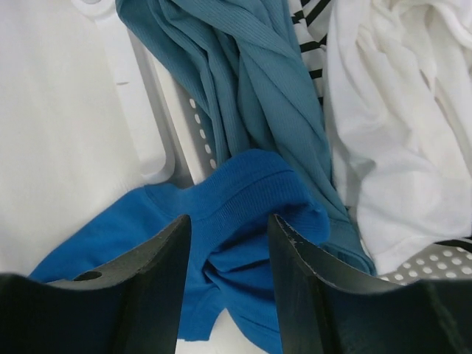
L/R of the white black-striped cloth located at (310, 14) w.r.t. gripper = Right
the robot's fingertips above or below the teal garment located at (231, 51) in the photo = Below
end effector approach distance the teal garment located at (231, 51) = 9.9 cm
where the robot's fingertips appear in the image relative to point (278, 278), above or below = Above
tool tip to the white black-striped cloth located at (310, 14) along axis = 13.0 cm
